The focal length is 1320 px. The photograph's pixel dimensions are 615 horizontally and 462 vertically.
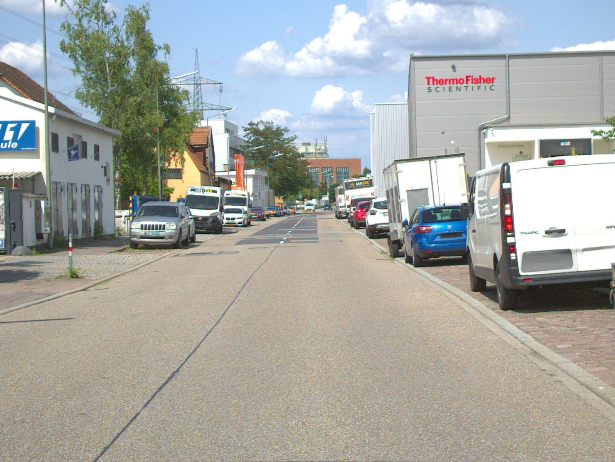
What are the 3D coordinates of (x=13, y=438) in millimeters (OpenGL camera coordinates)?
(-1927, -1349, -8653)

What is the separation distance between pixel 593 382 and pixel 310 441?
3554 millimetres

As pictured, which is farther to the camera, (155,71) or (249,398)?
(155,71)

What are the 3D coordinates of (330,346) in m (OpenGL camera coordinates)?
(0.24, -1.21, -13.85)

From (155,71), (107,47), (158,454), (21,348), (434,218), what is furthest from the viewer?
(155,71)

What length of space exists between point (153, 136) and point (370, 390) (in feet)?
189

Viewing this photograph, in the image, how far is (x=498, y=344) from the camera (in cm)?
1409

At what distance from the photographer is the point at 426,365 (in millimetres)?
12262

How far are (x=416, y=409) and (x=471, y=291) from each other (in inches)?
454

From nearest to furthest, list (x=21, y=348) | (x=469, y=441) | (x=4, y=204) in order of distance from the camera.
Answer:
(x=469, y=441)
(x=21, y=348)
(x=4, y=204)

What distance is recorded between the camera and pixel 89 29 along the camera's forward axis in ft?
211

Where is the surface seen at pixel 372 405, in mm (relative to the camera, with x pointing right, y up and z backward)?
(489, -1294, -9868)

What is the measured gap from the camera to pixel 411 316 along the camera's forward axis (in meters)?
17.3

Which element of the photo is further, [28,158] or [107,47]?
[107,47]

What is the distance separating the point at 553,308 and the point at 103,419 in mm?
9331

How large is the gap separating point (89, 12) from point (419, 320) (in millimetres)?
51137

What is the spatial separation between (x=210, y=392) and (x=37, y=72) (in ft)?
232

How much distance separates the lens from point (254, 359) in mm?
12677

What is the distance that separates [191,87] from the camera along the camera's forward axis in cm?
7874

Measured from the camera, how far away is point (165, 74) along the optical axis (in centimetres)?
7494

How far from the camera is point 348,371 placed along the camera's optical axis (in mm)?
11829

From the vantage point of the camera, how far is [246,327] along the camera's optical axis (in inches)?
624

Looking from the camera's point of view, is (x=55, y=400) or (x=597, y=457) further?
(x=55, y=400)
